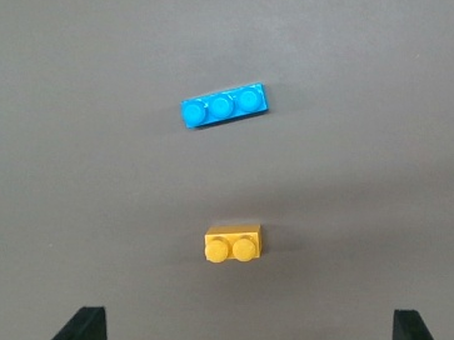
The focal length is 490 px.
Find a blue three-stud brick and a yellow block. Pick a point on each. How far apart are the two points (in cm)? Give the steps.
Blue three-stud brick: at (235, 103), depth ≈ 54.6 cm
Yellow block: at (227, 243), depth ≈ 55.9 cm
Difference across the image ≈ 16.1 cm
Depth difference = 55.9 - 54.6 = 1.3 cm
Straight-line distance = sqrt(difference across the image^2 + depth difference^2) = sqrt(16.1^2 + 1.3^2) = 16.2 cm
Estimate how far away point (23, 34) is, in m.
0.583
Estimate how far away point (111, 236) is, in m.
0.604
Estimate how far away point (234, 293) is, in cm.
60.7
